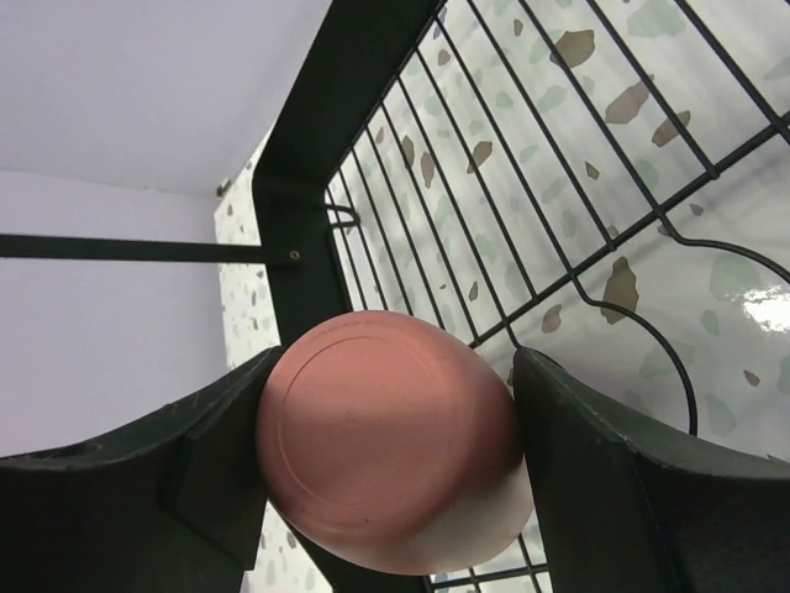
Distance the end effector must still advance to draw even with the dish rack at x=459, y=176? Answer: In the gripper's forward direction, the gap from the tips to the dish rack at x=459, y=176 measures 131 mm.
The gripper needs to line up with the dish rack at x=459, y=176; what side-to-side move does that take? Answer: The left/right displacement of the dish rack at x=459, y=176 relative to the tool tip is 30 mm right.
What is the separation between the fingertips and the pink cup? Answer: Distance from the fingertips to the pink cup: 51 mm.
